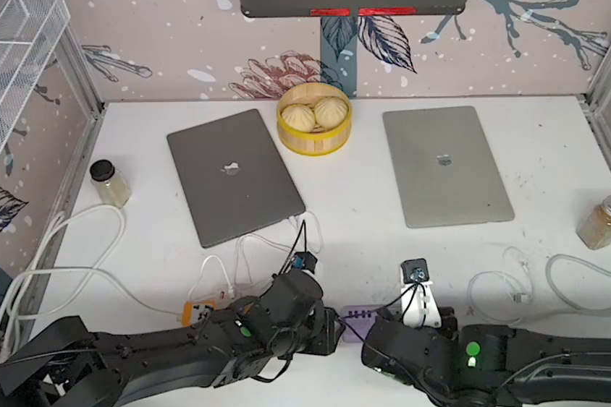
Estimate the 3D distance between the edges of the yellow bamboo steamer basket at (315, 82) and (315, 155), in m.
0.186
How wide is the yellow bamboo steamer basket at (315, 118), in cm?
16.3
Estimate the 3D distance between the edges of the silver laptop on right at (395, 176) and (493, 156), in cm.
21.6
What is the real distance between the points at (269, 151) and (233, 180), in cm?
10.4
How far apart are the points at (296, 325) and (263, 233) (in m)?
0.332
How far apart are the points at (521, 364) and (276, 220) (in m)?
0.577
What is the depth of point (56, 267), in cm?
96.5
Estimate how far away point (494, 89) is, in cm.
126.1
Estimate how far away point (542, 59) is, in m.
1.222
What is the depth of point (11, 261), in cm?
95.7
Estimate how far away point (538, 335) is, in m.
0.545
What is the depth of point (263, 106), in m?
1.207
